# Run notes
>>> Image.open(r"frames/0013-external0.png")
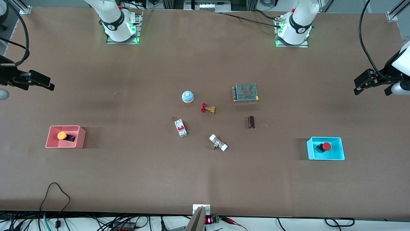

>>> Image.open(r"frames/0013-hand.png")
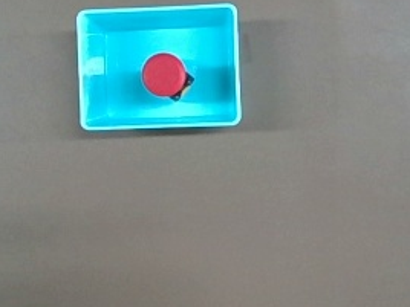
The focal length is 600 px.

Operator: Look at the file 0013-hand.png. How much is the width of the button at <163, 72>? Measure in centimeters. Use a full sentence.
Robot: The button at <163, 72> measures 4.2 cm across.
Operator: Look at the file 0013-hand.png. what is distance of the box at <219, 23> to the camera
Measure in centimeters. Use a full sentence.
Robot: The depth of the box at <219, 23> is 57.6 cm.
